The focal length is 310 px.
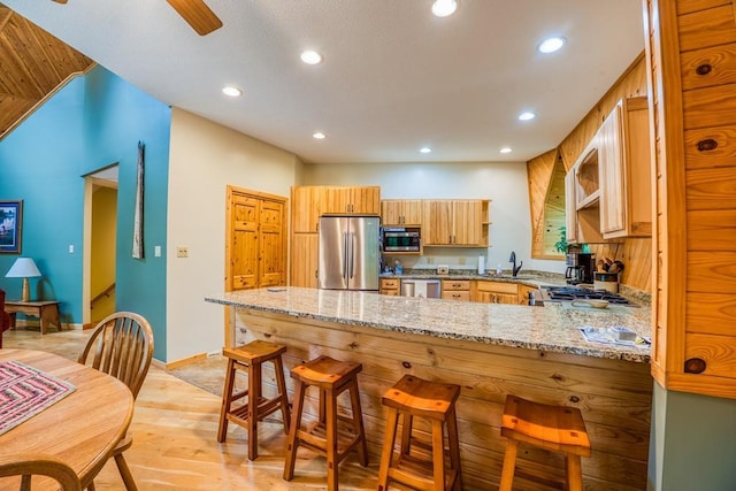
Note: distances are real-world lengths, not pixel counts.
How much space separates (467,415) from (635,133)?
1761mm

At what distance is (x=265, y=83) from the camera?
2715mm

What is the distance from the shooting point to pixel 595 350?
3.85 feet

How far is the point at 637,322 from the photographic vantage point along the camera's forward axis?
5.36ft

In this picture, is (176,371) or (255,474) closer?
(255,474)

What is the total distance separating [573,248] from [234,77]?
13.8ft

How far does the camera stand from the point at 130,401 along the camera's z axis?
1062 mm

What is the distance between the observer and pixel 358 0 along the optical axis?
178cm

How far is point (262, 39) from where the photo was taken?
2.14 meters

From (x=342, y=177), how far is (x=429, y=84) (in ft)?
9.69

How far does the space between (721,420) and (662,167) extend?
0.83 m

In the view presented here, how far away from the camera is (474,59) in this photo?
7.60 ft

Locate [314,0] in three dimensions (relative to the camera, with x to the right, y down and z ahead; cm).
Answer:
(-31, -142, 179)

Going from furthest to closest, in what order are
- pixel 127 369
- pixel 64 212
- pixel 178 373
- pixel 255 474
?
pixel 64 212 → pixel 178 373 → pixel 255 474 → pixel 127 369

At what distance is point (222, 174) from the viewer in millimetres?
3771

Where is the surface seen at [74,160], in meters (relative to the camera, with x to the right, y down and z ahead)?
(-4.46, -1.29, 4.70)

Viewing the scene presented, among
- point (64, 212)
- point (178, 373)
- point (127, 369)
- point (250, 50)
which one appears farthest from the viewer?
point (64, 212)

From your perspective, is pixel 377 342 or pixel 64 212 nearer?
pixel 377 342

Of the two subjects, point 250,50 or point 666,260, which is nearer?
point 666,260

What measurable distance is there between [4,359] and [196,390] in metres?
1.61

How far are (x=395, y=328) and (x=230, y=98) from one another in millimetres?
2812

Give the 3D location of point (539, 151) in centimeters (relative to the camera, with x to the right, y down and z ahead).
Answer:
(249, -137, 448)

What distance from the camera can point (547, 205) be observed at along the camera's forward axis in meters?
4.68
